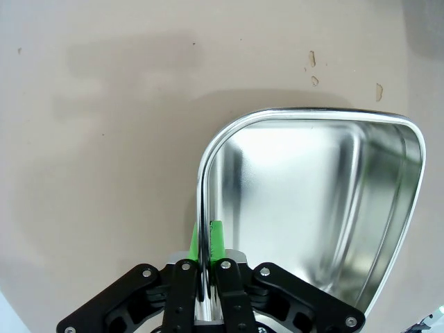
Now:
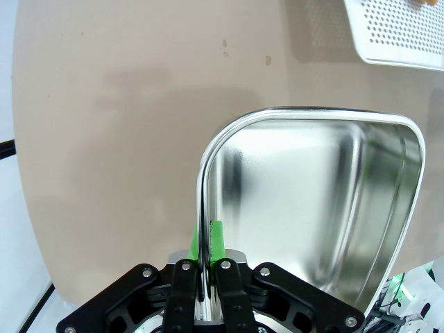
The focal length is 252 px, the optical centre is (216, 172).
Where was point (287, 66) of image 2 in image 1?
[405, 93]
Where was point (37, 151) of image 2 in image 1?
out of view
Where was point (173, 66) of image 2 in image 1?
[219, 92]
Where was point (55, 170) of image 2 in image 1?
[31, 270]
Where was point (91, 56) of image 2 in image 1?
[44, 80]
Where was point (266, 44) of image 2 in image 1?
[380, 53]
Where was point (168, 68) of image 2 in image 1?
[210, 97]
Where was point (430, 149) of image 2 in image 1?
out of view
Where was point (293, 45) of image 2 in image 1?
[411, 57]
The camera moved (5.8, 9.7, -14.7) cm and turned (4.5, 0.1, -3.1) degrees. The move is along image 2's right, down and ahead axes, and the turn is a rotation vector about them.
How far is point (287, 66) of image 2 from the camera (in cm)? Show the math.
Same point in image 1: (405, 93)
Lens distortion: too large to triangulate
Depth by eye ≈ 30.3 cm
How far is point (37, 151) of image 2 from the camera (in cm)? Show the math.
Same point in image 1: out of view, so can't triangulate
Depth by eye ≈ 30.3 cm
